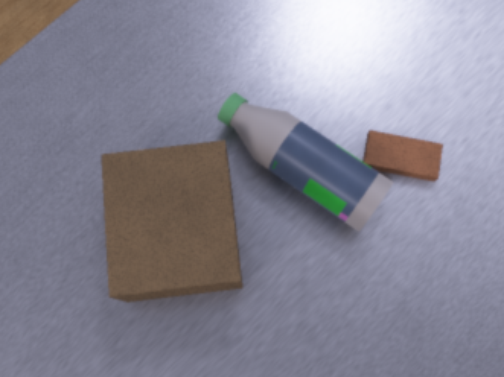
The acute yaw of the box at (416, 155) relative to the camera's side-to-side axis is 12 deg.
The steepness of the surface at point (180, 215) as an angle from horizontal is 0 deg.
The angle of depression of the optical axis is 76 deg.
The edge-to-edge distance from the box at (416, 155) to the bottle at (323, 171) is 0.3 inches.
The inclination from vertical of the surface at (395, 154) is 90 deg.
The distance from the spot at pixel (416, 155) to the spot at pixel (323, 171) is 4.1 inches.
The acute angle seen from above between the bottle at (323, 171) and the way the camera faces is 52 deg.
